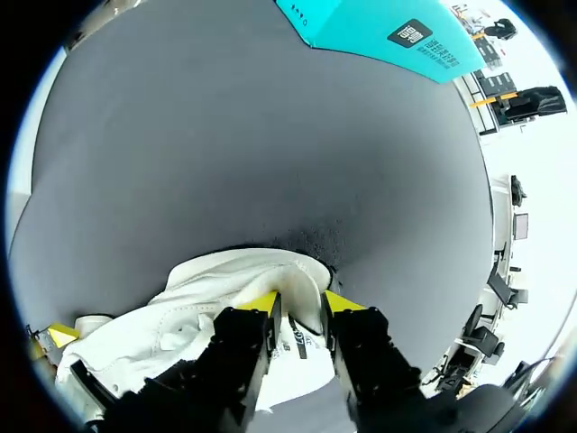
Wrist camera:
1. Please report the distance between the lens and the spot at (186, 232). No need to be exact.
Approximately 121 mm.
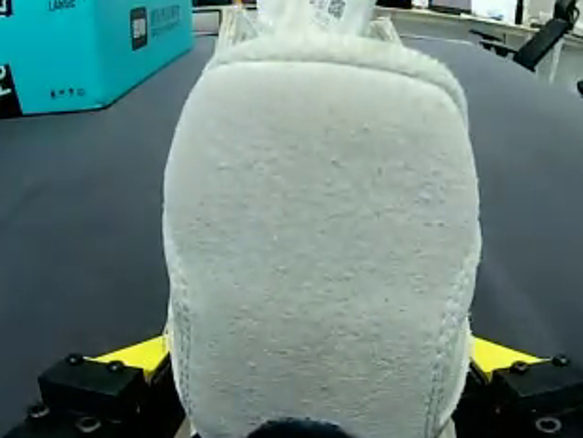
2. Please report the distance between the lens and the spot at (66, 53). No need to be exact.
Approximately 370 mm.
